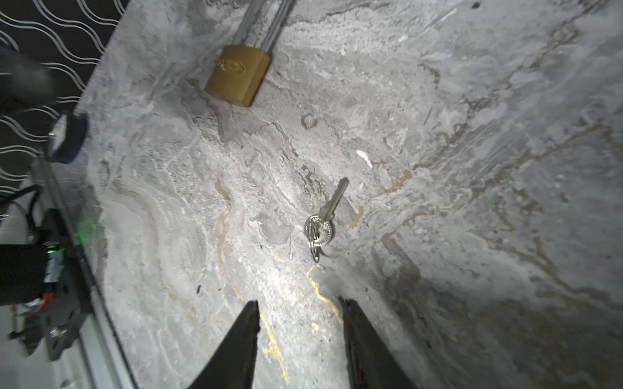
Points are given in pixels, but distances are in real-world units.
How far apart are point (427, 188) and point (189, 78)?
261mm

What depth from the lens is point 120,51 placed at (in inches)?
14.14

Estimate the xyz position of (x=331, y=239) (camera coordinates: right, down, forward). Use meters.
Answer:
(0.020, 0.030, 0.136)

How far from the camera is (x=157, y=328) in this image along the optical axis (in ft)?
0.61

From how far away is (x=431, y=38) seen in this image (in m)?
0.13

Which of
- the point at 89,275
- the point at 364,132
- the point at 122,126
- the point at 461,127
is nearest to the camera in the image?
the point at 461,127

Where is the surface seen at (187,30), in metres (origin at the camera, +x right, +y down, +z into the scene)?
(-0.143, -0.187, 0.275)

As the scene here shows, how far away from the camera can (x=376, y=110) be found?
0.460 ft

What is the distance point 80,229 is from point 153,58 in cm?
23.7

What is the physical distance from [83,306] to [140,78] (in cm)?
27.2

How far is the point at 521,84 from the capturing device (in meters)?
0.11

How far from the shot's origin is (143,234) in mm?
223

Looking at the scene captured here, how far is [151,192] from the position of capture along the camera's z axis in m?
0.23

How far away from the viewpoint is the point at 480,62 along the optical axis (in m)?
0.12

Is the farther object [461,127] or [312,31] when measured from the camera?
[312,31]

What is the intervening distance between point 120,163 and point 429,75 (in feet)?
1.12

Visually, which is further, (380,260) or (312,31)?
(312,31)

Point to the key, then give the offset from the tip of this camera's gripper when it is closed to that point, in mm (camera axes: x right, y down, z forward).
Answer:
[323, 219], offset (16, -32, 45)
